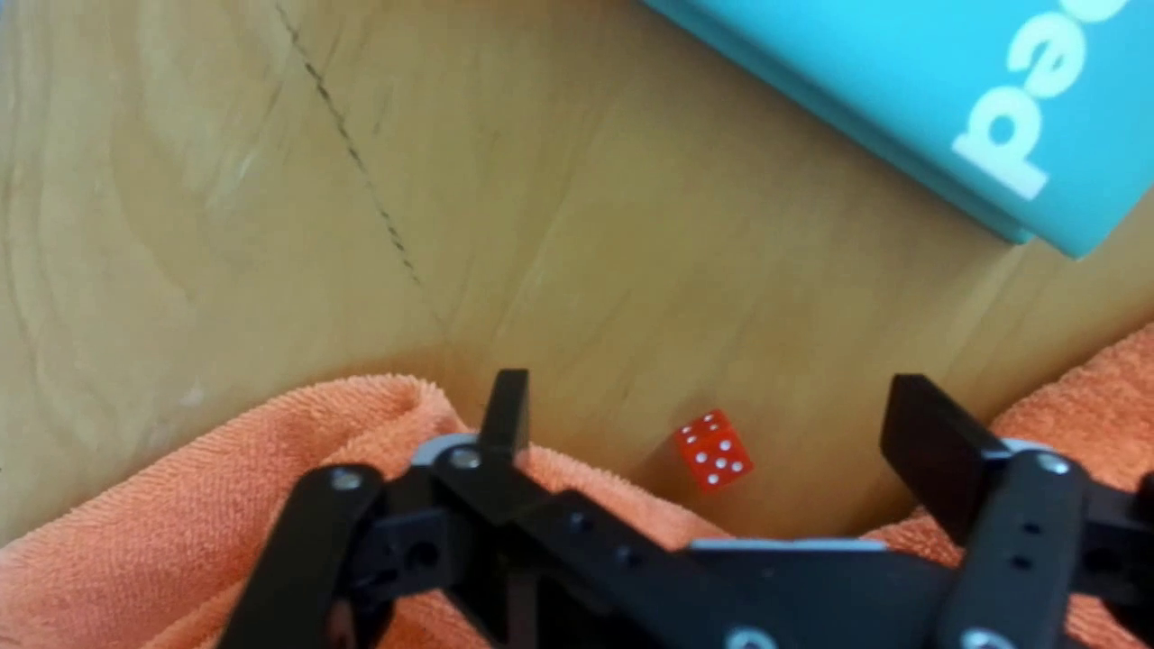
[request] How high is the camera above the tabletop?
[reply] 0.181 metres
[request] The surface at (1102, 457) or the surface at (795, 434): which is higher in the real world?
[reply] the surface at (1102, 457)
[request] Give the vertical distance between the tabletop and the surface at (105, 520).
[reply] 0.017 metres
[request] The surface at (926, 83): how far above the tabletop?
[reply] 0.026 metres
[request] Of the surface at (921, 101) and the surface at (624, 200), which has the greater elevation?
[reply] the surface at (921, 101)
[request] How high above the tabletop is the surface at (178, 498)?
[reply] 0.015 metres
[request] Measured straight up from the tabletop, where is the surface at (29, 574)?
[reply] 0.019 metres
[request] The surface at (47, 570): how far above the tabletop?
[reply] 0.019 metres
